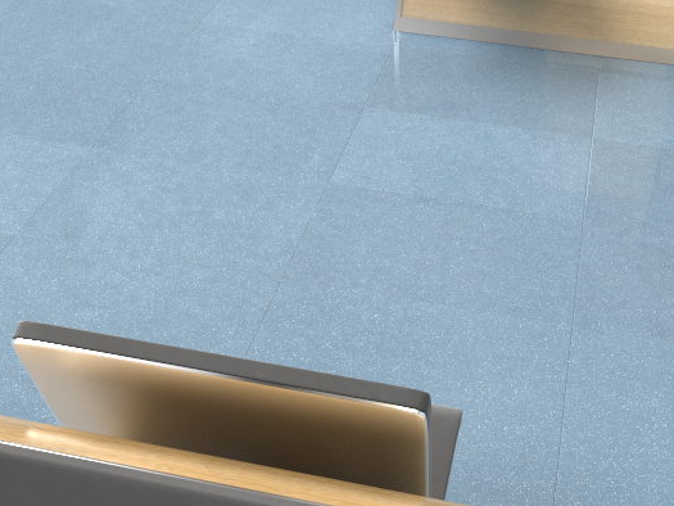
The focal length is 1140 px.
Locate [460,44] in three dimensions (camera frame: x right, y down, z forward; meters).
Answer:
(0.45, -0.77, 4.14)

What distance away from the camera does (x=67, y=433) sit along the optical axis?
1.35m

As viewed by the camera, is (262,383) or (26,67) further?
(26,67)

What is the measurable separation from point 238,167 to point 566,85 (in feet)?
4.08

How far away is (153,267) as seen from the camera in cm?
295

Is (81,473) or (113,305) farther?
(113,305)

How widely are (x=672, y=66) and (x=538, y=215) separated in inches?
46.7

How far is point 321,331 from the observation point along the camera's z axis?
276cm

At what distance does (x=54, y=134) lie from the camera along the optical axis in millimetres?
3518

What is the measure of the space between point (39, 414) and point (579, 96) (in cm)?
216

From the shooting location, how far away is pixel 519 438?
2470 millimetres

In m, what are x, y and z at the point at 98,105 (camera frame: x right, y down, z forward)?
(-0.77, -0.48, 3.68)

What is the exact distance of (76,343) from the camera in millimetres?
1313

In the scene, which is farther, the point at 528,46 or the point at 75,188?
the point at 528,46

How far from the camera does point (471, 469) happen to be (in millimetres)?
2393

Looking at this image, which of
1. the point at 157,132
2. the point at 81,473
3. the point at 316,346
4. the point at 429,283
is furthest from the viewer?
the point at 157,132

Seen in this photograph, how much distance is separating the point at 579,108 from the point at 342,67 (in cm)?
83

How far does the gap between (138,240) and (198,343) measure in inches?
18.6

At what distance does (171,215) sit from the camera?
3160mm

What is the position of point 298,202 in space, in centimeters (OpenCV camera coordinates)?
(-11, -14, 323)

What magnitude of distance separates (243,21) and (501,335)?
1996mm

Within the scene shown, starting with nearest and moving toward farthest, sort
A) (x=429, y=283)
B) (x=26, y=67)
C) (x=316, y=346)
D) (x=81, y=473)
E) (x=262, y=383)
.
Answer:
1. (x=81, y=473)
2. (x=262, y=383)
3. (x=316, y=346)
4. (x=429, y=283)
5. (x=26, y=67)

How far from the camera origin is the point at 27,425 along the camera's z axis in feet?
4.47
